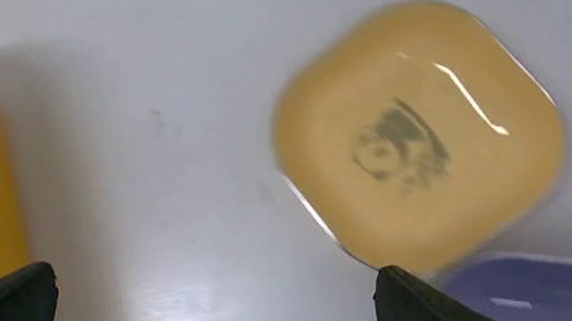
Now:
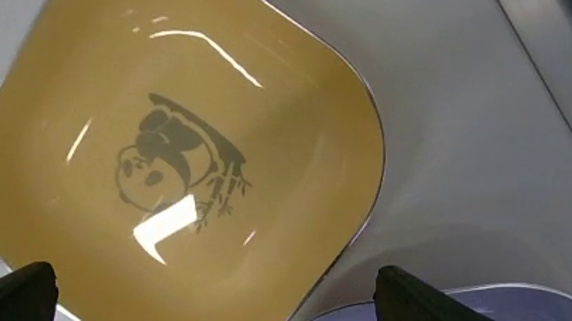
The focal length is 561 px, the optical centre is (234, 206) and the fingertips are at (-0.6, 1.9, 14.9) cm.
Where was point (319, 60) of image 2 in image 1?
[531, 98]
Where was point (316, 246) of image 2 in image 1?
[482, 224]
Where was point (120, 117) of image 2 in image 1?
[368, 107]
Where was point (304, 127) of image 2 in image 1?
[499, 146]
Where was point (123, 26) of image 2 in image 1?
[395, 49]
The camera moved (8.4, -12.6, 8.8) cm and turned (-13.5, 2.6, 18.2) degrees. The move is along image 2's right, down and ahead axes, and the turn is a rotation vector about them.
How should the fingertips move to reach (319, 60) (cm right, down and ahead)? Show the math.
Match in image 1: (531, 98)
Lens distortion: small
With the camera's turn undone = (531, 98) rotated by (13.5, -2.6, -18.2) degrees = (453, -136)
Parallax in y = -136 − 60 = -196 px
Pixels from centre = -136 − 206 = -342 px
Depth = (focal length × move down − pixels from centre × move ahead) / parallax = (561 × (-12.6) − (-342) × 8.8) / (-196) = (-7068.6 − (-3009.6)) / (-196) = -4059 / (-196) = 20.7 cm
Right of the camera = (x − centre x) × depth / focal length = (319 − 234) × 20.7 / 561 = 3.1 cm
Down from the camera = (y − centre y) × depth / focal length = (60 − 206) × 20.7 / 561 = -5.4 cm
From the fingertips = (right, down, depth) − fingertips = (3.1, -5.4, 20.7) − (-0.6, 1.9, 14.9) = (3.7, -7.3, 5.8) cm
Between the fingers? no
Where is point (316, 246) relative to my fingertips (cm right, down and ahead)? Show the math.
Match in image 1: (482, 224)
Lens distortion: small
With the camera's turn undone = (482, 224) rotated by (13.5, -2.6, -18.2) degrees = (433, 17)
Parallax in y = 17 − 246 = -229 px
Pixels from centre = 17 − 206 = -189 px
Depth = (focal length × move down − pixels from centre × move ahead) / parallax = (561 × (-12.6) − (-189) × 8.8) / (-229) = (-7068.6 − (-1663.2)) / (-229) = -5405.4 / (-229) = 23.6 cm
Right of the camera = (x − centre x) × depth / focal length = (316 − 234) × 23.6 / 561 = 3.4 cm
Down from the camera = (y − centre y) × depth / focal length = (246 − 206) × 23.6 / 561 = 1.7 cm
From the fingertips = (right, down, depth) − fingertips = (3.4, 1.7, 23.6) − (-0.6, 1.9, 14.9) = (4.0, -0.2, 8.7) cm
Between the fingers? no
